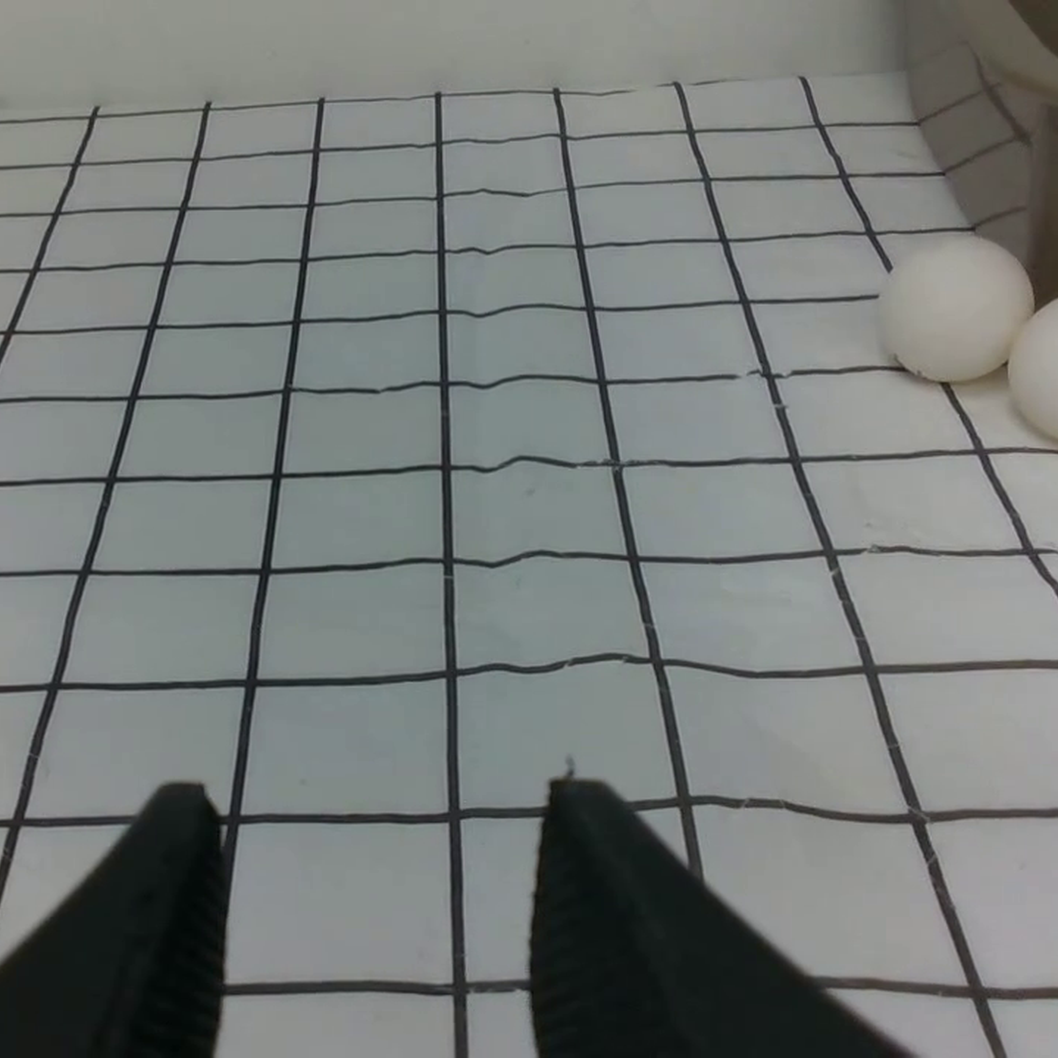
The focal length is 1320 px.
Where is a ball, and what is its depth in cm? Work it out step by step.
Location: (955, 296)
Opposite edges: (891, 273), (1012, 339)
Apparent size = sqrt((1012 - 891)**2 + (339 - 273)**2) = 138 px
Physical size ~ 3.8 cm
Depth = focal length * physical size / apparent size = 1320 * 3.8 / 138 = 36.3 cm
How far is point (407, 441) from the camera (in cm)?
38.6
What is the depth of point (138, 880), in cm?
9.4
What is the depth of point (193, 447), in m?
0.391
